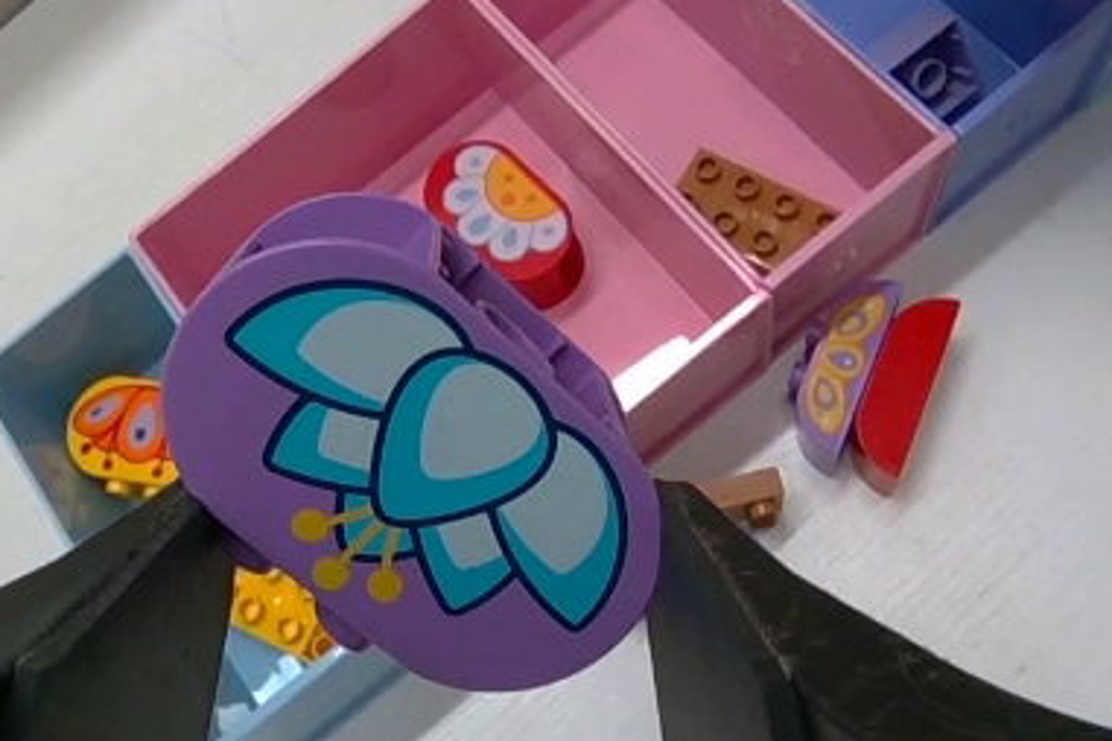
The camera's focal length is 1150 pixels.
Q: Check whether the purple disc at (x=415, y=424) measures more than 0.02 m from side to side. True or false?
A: True.
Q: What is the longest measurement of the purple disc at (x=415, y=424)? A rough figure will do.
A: About 0.06 m.
